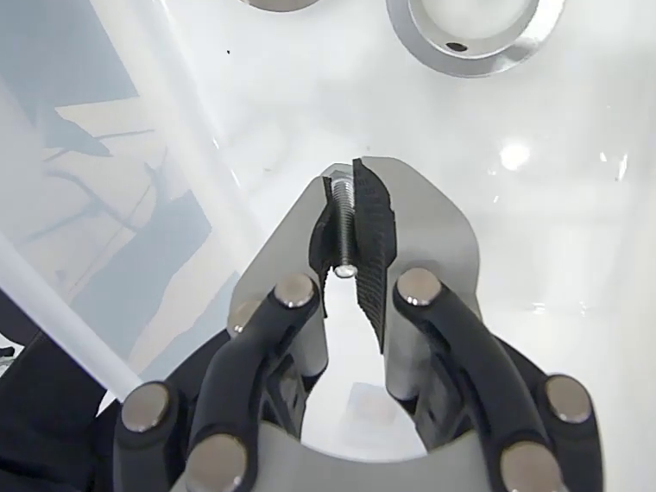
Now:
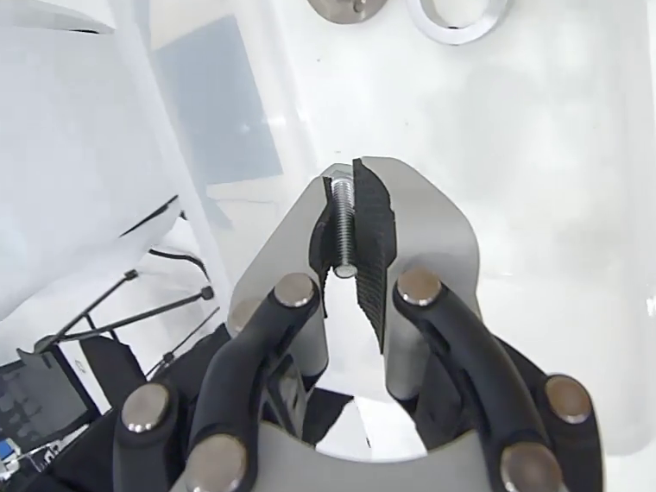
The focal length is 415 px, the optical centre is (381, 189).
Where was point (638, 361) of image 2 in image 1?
[599, 373]
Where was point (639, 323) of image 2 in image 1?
[609, 348]
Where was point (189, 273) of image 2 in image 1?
[65, 190]
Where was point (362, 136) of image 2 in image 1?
[302, 158]
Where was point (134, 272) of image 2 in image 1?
out of view
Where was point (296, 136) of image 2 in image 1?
[202, 146]
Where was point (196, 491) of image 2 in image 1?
on the gripper
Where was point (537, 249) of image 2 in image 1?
[518, 287]
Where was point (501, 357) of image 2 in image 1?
on the gripper
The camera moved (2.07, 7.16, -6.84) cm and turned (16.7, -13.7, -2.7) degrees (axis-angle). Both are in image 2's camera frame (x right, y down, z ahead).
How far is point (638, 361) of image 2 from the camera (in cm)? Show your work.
Match in image 1: (599, 373)
Lens distortion: too large to triangulate
Depth by eye ~ 22.1 cm
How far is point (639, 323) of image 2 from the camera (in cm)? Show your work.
Match in image 1: (609, 348)
Lens distortion: too large to triangulate
Depth by eye ~ 21.3 cm
